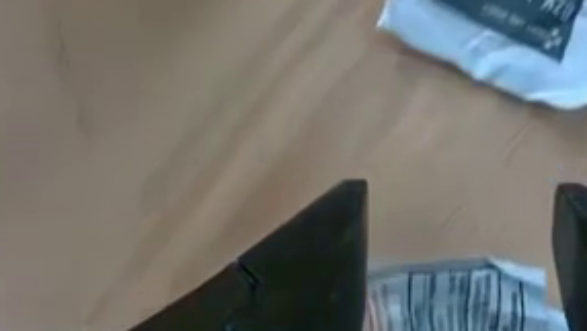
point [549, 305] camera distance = 13.9 centimetres
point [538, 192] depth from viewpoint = 13.9 centimetres
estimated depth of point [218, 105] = 12.9 centimetres
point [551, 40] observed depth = 13.6 centimetres
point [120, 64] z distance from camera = 12.6 centimetres
